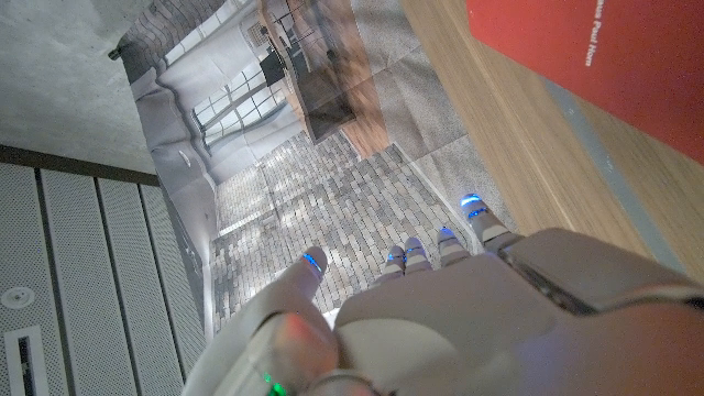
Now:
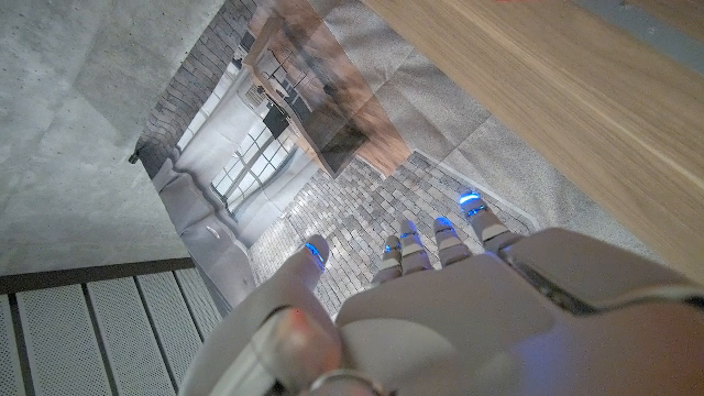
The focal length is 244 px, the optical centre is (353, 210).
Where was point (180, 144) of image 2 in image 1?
[169, 57]
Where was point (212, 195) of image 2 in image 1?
[192, 121]
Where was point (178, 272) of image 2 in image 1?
[143, 187]
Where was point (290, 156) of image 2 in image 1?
[278, 109]
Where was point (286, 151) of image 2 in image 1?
[275, 102]
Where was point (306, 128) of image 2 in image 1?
[300, 86]
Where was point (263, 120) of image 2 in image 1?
[260, 63]
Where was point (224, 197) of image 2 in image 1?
[204, 127]
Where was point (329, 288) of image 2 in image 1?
[284, 245]
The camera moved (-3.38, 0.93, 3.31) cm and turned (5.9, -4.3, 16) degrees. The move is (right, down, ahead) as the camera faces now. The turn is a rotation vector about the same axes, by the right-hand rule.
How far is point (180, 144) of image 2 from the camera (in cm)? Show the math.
In image 1: (169, 57)
Lens distortion: small, but non-square pixels can throw off triangulation
Estimated depth ≈ 80.8 cm
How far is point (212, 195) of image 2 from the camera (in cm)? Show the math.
In image 1: (192, 121)
Lens distortion: small, but non-square pixels can throw off triangulation
Estimated depth ≈ 75.6 cm
